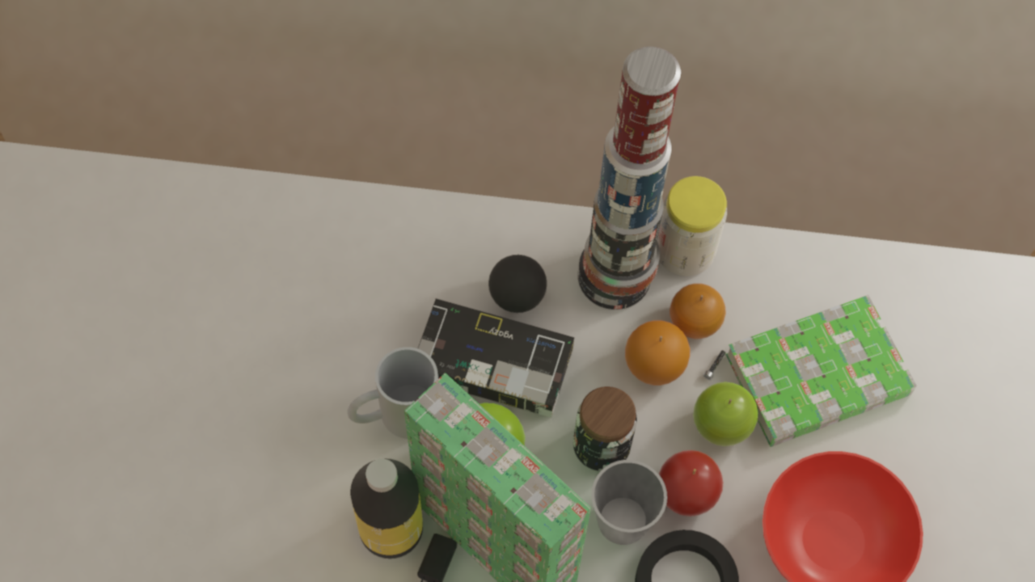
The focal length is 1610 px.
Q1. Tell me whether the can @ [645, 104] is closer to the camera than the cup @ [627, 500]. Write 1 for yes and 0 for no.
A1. 1

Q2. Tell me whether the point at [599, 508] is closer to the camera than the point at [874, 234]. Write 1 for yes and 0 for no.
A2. 1

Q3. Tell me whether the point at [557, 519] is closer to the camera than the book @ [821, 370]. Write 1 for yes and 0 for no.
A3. 1

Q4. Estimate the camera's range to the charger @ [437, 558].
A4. 1.69 meters

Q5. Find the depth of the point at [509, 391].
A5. 1.76 meters

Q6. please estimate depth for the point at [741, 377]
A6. 1.80 meters

